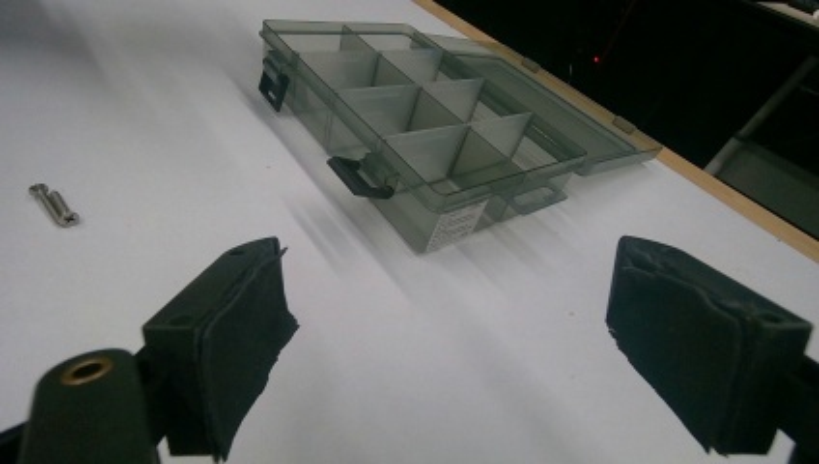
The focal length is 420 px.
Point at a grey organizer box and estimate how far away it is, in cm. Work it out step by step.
Position in the image: (456, 142)
Edges: (265, 48), (551, 203)
Size in pixels = √((551 − 265)² + (203 − 48)²) = 325 px
Actual size ≈ 20.0 cm
Distance = focal length × actual size ÷ size in pixels = 420 × 20.0 ÷ 325 = 25.8 cm
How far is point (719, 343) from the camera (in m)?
0.064
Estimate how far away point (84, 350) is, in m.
0.145
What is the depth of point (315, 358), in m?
0.165
